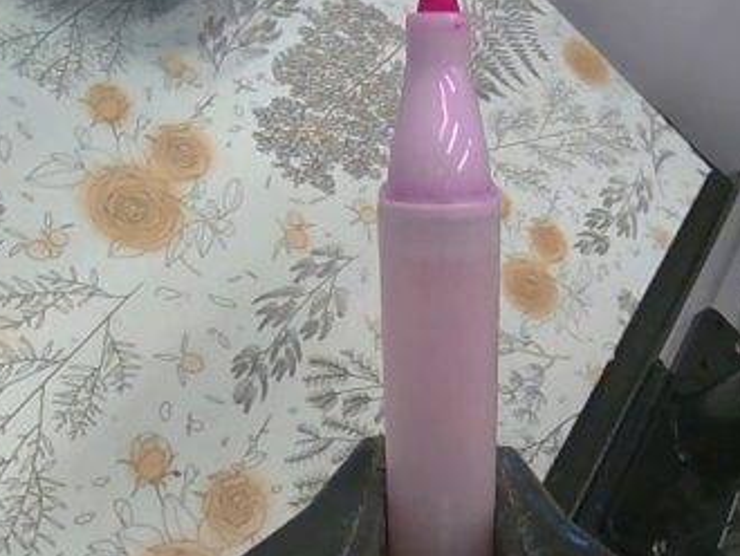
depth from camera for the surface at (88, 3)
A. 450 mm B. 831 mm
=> A.
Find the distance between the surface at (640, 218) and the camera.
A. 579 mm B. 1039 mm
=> A.
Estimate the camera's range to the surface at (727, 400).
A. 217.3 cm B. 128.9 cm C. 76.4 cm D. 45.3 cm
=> D.
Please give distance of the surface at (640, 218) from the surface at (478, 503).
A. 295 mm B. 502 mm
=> B.
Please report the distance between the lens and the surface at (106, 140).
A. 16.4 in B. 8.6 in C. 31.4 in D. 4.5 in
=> A.
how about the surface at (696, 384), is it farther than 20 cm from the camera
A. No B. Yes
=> B.
